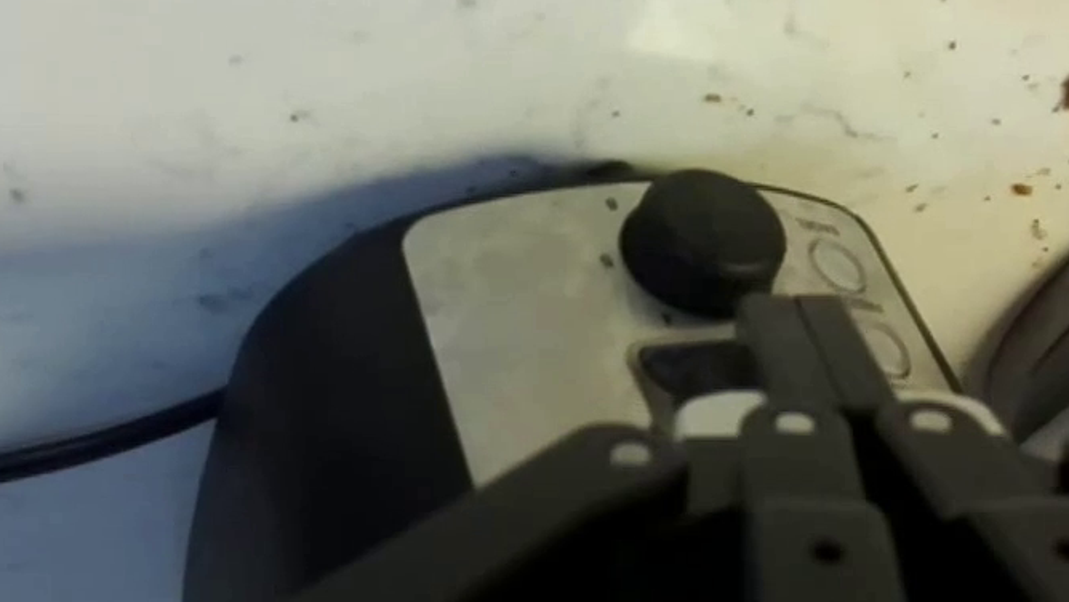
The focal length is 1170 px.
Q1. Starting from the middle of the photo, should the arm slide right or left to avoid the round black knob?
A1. Left.

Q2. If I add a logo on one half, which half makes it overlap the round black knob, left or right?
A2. Right.

